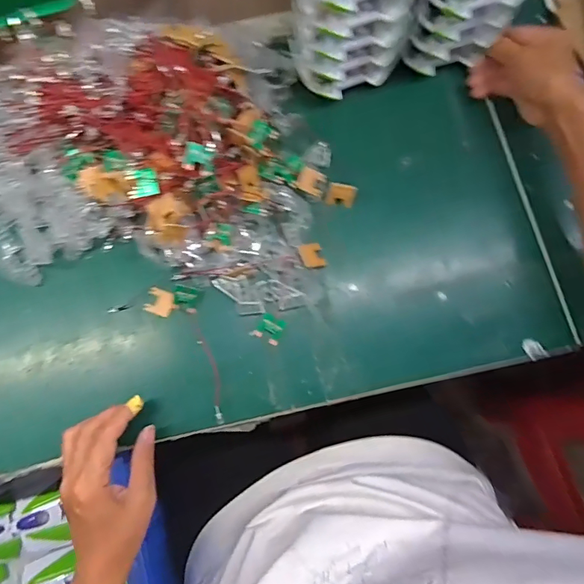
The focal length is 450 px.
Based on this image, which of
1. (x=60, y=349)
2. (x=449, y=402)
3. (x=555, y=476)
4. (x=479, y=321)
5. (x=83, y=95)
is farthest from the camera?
(x=449, y=402)

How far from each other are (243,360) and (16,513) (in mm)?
449

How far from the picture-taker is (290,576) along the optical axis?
0.417m

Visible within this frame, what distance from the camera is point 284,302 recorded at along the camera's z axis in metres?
0.452

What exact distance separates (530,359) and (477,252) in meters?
0.116

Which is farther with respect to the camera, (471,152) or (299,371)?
(471,152)

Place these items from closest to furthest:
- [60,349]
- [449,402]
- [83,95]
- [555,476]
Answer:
[83,95], [60,349], [555,476], [449,402]

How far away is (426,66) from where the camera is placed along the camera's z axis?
511mm

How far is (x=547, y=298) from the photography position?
0.495 metres

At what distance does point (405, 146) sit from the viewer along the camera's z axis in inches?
20.24

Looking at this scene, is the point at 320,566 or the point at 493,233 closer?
the point at 320,566

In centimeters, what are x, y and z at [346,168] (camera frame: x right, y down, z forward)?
(5.6, -13.5, 49.9)

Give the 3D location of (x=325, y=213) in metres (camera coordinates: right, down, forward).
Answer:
(0.033, -0.082, 0.477)

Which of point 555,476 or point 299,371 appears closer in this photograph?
point 299,371

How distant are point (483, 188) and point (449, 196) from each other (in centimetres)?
3.5

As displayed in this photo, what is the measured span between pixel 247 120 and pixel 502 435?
1.010 m

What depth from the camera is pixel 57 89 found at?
358 mm

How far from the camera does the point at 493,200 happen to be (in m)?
0.508

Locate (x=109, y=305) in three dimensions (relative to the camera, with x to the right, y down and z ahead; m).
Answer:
(-0.185, 0.014, 0.435)

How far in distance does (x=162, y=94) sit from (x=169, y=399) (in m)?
0.288

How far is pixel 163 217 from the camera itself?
40.4 cm

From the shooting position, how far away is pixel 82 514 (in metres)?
0.336

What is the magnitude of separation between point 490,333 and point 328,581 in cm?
27.8
